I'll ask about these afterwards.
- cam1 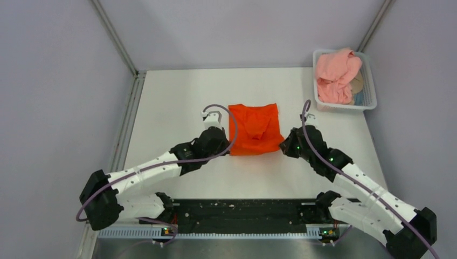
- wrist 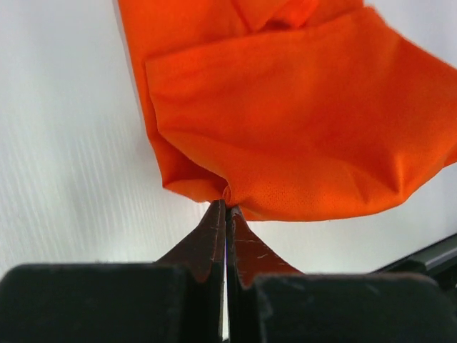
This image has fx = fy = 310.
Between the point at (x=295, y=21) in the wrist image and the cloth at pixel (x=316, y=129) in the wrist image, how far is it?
93 millimeters
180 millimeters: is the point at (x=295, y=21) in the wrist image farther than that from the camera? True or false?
true
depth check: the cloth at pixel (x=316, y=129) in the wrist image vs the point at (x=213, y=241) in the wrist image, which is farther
the cloth at pixel (x=316, y=129) in the wrist image
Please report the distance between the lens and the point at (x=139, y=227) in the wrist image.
234 millimeters
